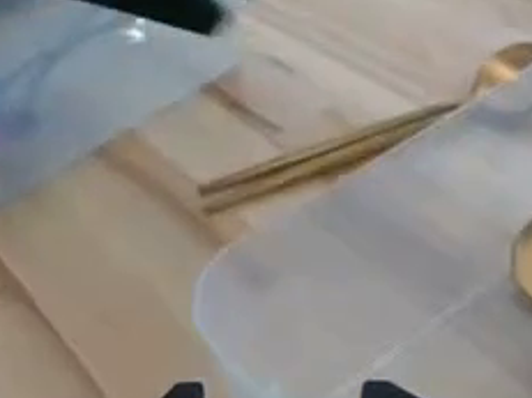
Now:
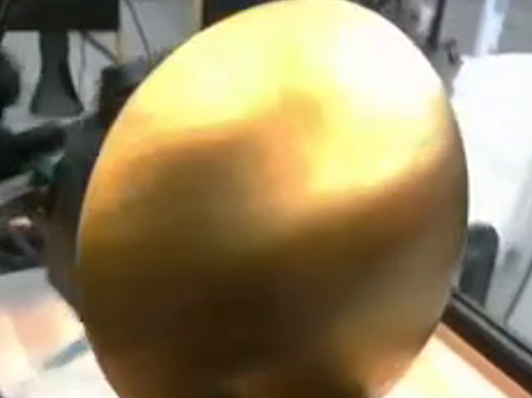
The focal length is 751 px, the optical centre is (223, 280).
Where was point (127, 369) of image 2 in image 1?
moved
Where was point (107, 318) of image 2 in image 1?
moved
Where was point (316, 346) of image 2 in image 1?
moved
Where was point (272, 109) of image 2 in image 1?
out of view
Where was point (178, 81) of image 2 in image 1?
out of view
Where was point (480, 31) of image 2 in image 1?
out of view
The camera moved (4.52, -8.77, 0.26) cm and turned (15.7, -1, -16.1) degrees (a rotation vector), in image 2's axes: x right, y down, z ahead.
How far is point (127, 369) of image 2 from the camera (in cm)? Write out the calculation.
Same point in image 1: it moved, so can't triangulate
Estimated depth ≈ 7.4 cm
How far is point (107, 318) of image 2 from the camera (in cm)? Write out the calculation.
Same point in image 1: it moved, so can't triangulate
Estimated depth ≈ 7.2 cm
